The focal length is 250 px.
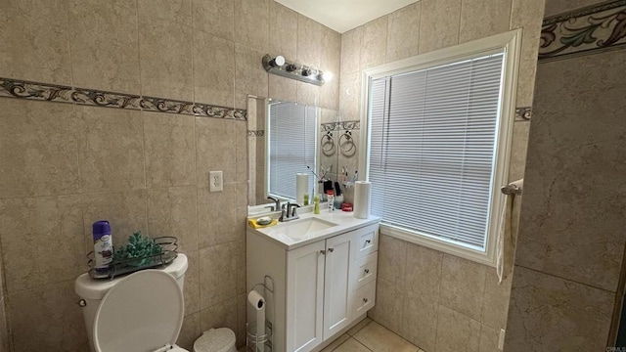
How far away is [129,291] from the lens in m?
1.13

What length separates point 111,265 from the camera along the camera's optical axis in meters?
1.18

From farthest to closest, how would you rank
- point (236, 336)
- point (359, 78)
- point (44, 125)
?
point (359, 78) → point (236, 336) → point (44, 125)

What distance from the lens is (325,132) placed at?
2.38 metres

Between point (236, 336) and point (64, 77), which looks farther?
point (236, 336)

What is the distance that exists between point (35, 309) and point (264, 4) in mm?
2180

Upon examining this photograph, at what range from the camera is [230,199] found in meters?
1.74

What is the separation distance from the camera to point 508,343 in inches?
19.9

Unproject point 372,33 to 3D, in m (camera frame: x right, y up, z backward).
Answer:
(0.50, 1.21, -2.10)

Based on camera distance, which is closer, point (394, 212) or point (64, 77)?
point (64, 77)

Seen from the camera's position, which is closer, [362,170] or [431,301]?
[431,301]

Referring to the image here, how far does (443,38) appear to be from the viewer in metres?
1.71

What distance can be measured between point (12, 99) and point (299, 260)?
156 cm

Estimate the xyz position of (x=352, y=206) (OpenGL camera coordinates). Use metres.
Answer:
(0.37, -0.29, -2.30)

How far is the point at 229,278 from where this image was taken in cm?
177

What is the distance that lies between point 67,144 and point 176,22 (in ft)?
2.83

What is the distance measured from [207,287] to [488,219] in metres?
1.90

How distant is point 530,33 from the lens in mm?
1368

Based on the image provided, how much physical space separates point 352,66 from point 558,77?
6.64ft

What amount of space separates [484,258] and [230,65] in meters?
2.09

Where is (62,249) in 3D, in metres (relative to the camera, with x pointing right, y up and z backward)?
(-1.21, -0.36, -1.19)

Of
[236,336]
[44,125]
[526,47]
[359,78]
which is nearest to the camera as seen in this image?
[44,125]

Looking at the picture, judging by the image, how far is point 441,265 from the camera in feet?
5.88
